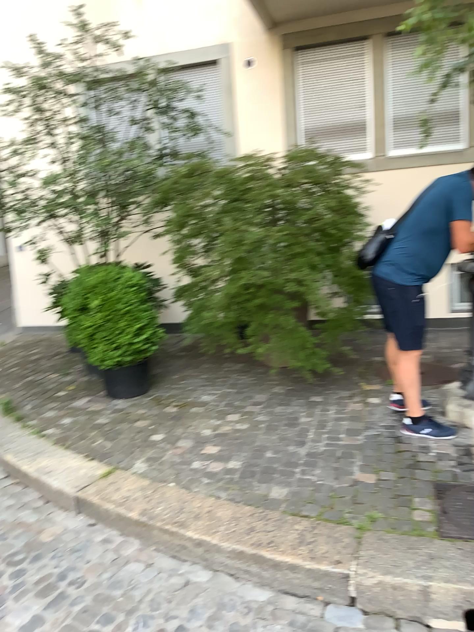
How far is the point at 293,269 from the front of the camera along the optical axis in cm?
398

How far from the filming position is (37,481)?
3.12 m

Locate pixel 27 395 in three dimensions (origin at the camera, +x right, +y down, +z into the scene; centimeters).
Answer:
(-183, 70, 458)

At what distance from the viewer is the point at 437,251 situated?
2.90 m

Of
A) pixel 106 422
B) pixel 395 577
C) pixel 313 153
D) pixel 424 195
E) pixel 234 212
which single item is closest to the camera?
pixel 395 577

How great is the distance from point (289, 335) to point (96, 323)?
148cm

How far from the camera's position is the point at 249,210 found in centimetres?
396

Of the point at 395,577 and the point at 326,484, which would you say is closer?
the point at 395,577

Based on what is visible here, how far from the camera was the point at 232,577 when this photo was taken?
2291mm

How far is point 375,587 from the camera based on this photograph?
2.09 m

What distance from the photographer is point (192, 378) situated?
15.2 feet

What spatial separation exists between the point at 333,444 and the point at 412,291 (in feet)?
3.34

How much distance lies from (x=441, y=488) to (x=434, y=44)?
210cm

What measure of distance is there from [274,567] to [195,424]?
1473 mm

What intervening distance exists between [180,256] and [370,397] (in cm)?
192

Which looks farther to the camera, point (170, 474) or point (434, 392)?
point (434, 392)

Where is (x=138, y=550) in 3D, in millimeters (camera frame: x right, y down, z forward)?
(-474, 1124, 2508)

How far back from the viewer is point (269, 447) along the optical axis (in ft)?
10.5

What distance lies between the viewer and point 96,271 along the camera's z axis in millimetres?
4203

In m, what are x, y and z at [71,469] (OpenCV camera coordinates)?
(-0.98, 0.91, 3.10)

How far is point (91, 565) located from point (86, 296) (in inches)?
84.6

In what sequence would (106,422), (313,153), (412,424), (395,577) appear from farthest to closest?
(313,153) → (106,422) → (412,424) → (395,577)

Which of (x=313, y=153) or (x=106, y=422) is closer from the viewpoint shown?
(x=106, y=422)
